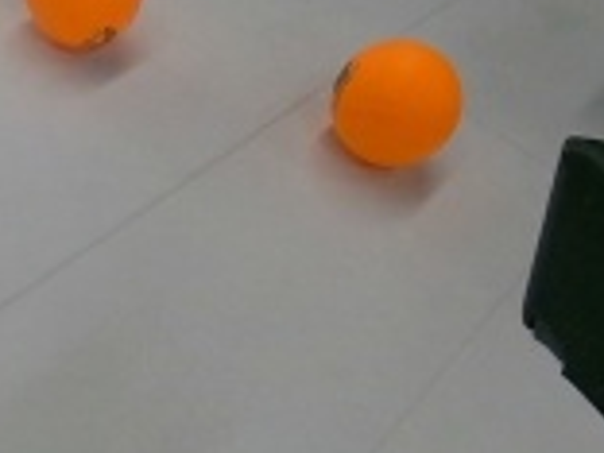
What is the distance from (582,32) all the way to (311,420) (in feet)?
0.837

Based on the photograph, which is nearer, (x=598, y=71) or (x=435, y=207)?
(x=435, y=207)

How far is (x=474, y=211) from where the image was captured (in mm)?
298

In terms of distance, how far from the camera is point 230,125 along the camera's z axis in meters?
0.284

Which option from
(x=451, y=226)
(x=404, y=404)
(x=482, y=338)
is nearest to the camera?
(x=404, y=404)

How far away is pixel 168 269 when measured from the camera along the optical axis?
0.772 feet

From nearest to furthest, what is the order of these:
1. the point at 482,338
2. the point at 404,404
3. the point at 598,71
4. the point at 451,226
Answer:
the point at 404,404 < the point at 482,338 < the point at 451,226 < the point at 598,71

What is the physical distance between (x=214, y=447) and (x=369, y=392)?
4.8cm

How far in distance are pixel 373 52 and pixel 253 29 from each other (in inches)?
2.65

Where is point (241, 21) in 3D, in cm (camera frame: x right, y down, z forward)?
(-2.4, -7.9, 32.7)

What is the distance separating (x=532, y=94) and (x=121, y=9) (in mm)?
171

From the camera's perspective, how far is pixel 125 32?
0.980 feet

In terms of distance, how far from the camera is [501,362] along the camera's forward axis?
0.257 meters

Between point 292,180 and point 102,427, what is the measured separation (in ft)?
0.367

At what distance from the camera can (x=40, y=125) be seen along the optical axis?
254mm

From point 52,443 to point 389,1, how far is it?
0.824 ft

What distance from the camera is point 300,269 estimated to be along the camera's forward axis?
253mm

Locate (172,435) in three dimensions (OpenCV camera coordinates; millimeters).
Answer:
(-31, 51, 202)

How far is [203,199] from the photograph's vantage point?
258mm

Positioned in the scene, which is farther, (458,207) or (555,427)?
(458,207)

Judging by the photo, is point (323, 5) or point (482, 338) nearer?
point (482, 338)

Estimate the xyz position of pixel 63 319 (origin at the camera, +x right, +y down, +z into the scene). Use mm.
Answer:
(-61, 24, 211)

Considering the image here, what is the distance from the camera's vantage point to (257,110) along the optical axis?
11.59 inches
